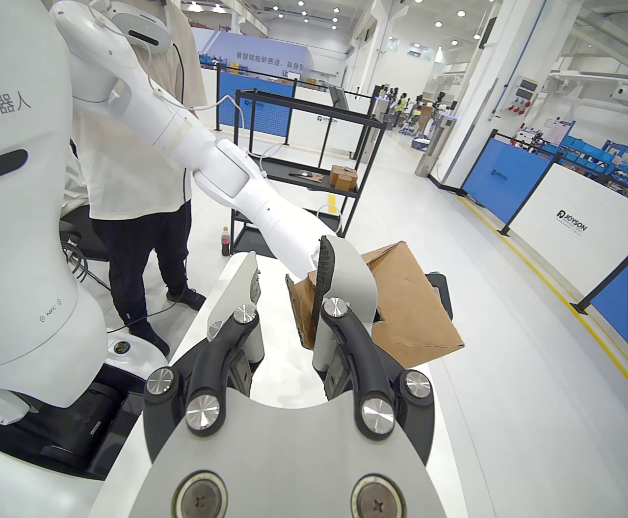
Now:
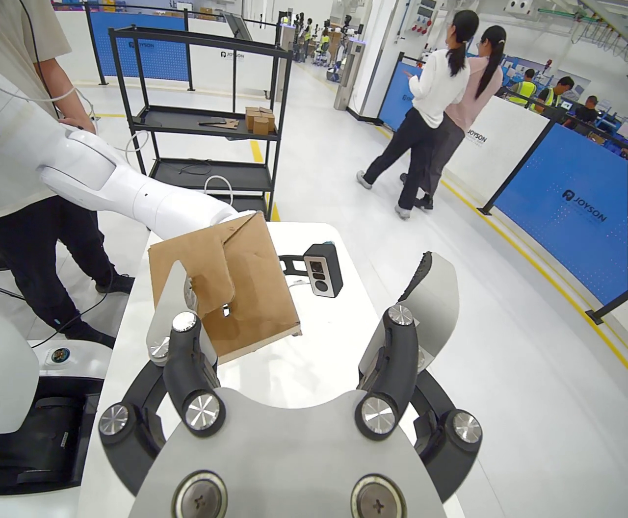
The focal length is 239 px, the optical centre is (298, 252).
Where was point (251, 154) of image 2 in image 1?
[327, 206]
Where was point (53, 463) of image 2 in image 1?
[77, 447]
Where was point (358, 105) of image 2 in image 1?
[441, 174]
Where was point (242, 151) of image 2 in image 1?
[318, 202]
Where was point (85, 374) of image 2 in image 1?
[135, 371]
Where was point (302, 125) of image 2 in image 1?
[380, 185]
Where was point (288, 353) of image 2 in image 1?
hidden
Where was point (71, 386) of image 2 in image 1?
[120, 379]
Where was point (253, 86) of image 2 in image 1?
[340, 146]
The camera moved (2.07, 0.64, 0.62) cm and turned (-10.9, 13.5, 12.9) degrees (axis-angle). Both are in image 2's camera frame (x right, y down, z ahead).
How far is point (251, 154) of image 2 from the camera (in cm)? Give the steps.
Match in image 1: (327, 206)
Lens distortion: small
Without the rotation = (327, 206) rotated by (10.9, -13.5, -12.9) degrees = (254, 157)
Shift in x = 254 − 251 = 3 px, too small to triangulate
Depth ≈ 251.5 cm
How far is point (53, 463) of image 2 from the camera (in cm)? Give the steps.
Match in image 1: (77, 447)
Lens distortion: too large to triangulate
Depth ≈ 52.7 cm
